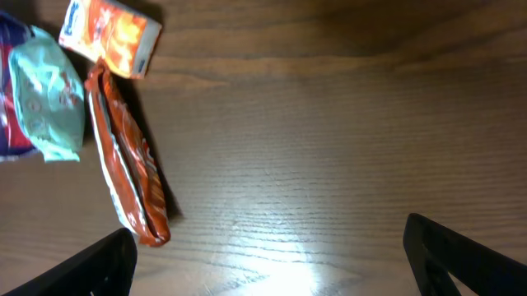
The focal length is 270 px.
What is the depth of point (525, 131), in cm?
20.2
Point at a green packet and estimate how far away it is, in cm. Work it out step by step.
Pixel: (48, 90)
Edge pixels: (39, 29), (57, 159)
Size in pixels = sqrt((57 - 39)^2 + (159 - 29)^2) = 131 px
Actual size: about 12.2 cm
Distance from the camera = focal length * actual size / size in pixels = 270 * 12.2 / 131 = 25.1 cm
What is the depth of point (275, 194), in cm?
24.2
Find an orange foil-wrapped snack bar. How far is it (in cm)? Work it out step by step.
Pixel: (127, 160)
Edge pixels: (94, 66), (156, 246)
Size in pixels = sqrt((156 - 94)^2 + (246 - 66)^2) = 190 px
Actual size: about 16.9 cm
Distance from the camera = focal length * actual size / size in pixels = 270 * 16.9 / 190 = 24.0 cm
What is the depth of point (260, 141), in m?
0.24
